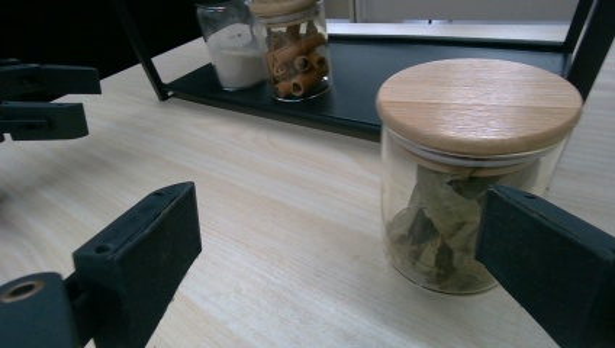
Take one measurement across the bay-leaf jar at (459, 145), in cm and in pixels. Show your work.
True span ≈ 10.5 cm
Edges: (403, 272), (498, 59)
Apparent span = sqrt((498 - 403)^2 + (272 - 59)^2) = 233 px
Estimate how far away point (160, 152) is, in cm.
28.8
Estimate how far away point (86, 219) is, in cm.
23.1
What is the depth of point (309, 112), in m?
0.28
